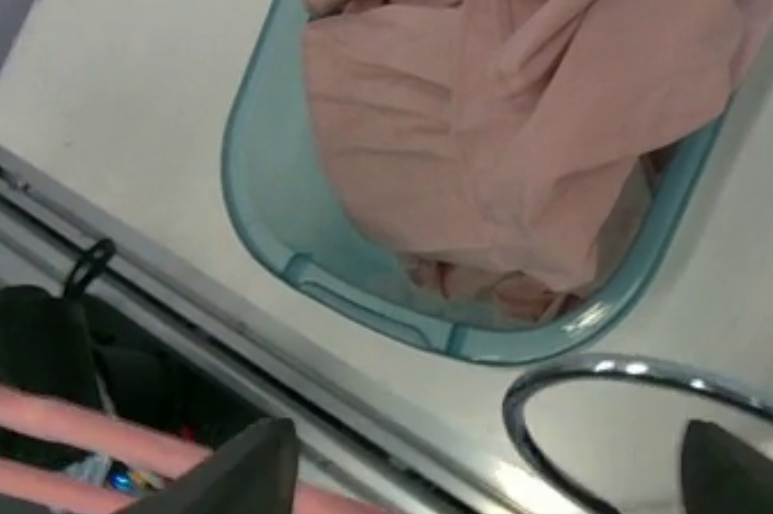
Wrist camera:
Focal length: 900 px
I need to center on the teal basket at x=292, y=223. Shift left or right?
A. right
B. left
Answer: B
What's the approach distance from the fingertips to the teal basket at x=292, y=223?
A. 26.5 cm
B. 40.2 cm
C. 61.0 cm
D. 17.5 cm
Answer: A
